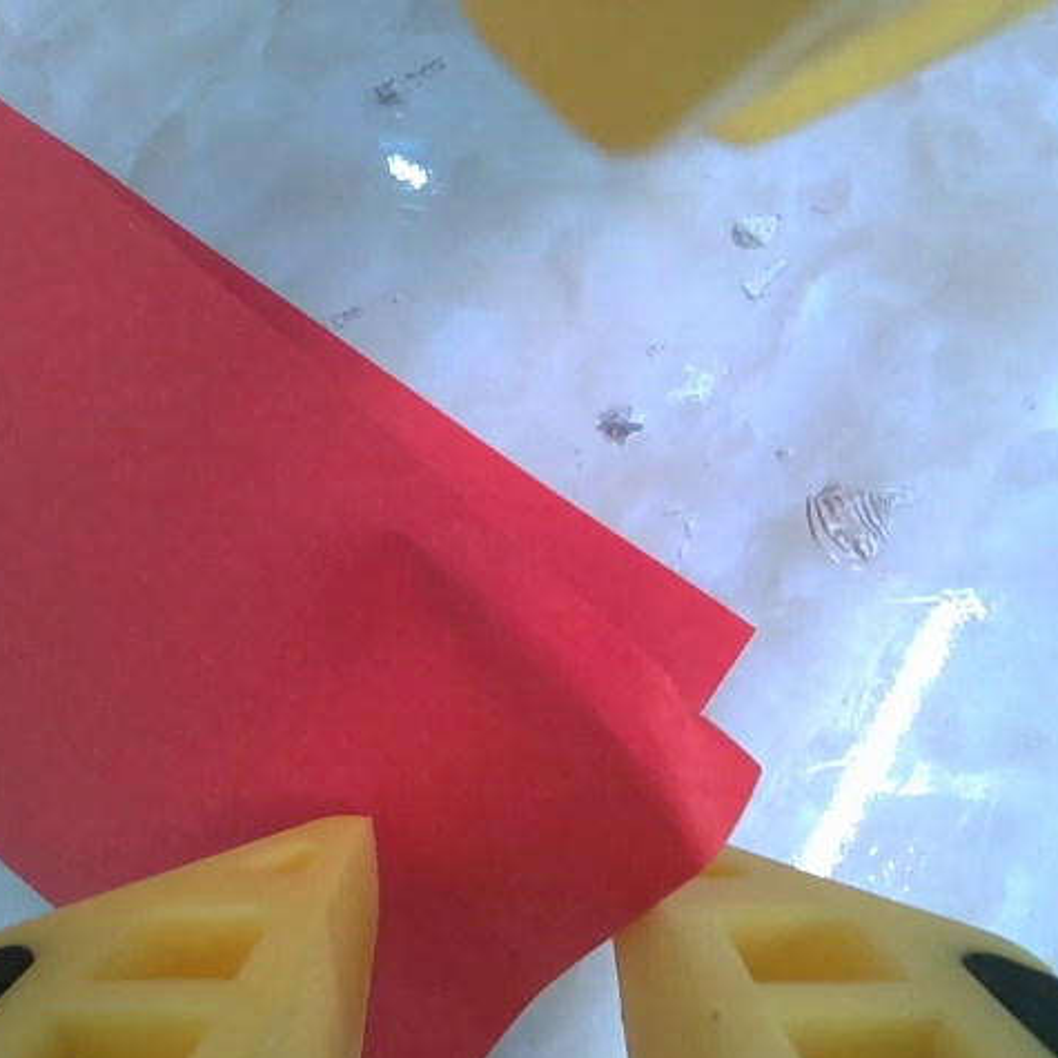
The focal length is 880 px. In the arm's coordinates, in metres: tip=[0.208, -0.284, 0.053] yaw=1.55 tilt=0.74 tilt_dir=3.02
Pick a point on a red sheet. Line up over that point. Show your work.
Red sheet: pixel (159, 584)
Where the gripper would land: (469, 842)
Offset right in the picture ~ -0.042 m
Offset up in the picture ~ 0.031 m
Picture right, in the arm's axes = (cos(yaw), sin(yaw)) = (cos(1.55), sin(1.55)) = (0.021, 1.000)
Picture up, in the arm's axes = (-sin(yaw), cos(yaw)) = (-1.000, 0.021)
Move = offset right * picture right + offset up * picture up = -0.042 * (0.021, 1.000) + 0.031 * (-1.000, 0.021) = (-0.032, -0.041) m
Goal = tip + move = (0.208, -0.284) + (-0.032, -0.041) = (0.176, -0.325) m
Distance to move = sqrt((-0.032)**2 + (-0.041)**2) = 0.052 m
Lined up already (within 0.02 m)? 0.052 >= 0.02, so no
